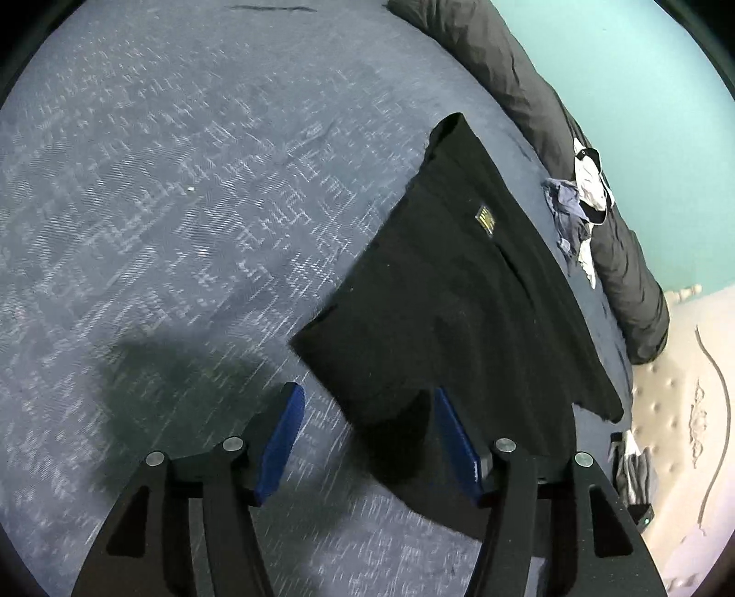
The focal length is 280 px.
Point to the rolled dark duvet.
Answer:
[528,78]

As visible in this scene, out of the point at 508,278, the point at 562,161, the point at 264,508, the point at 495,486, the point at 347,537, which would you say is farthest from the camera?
the point at 562,161

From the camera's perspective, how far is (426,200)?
0.210 meters

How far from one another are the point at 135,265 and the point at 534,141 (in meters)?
0.895

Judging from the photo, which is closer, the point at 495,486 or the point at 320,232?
the point at 495,486

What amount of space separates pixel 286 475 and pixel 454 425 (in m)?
0.082

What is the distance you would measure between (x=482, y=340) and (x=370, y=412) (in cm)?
11.3

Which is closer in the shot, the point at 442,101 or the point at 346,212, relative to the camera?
the point at 346,212

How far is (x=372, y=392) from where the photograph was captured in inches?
5.79

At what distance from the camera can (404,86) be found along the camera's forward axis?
28.5 centimetres

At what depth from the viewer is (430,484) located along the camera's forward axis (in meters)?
0.155

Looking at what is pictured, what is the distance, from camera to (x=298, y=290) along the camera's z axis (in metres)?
0.140

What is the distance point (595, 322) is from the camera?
0.609 metres

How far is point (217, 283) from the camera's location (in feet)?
0.378

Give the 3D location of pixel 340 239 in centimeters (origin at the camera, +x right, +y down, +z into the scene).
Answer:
(-1.7, -4.3, 16.2)

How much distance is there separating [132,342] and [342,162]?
16.9 cm

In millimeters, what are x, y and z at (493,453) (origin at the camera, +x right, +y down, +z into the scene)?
(38, 43, 72)

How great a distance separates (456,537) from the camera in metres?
0.174
